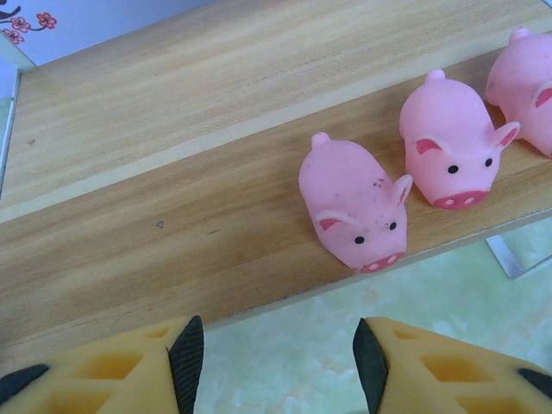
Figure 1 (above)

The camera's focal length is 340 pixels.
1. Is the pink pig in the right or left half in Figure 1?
right
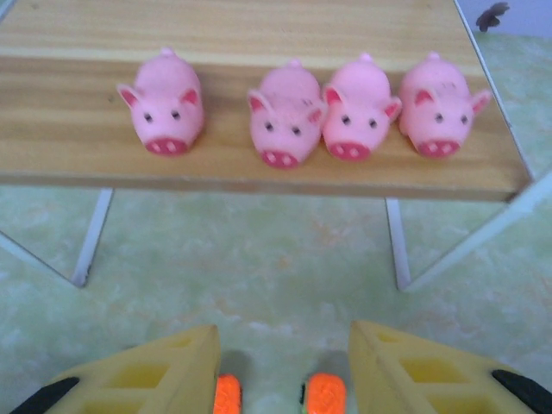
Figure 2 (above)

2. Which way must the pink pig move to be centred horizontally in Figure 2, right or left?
right
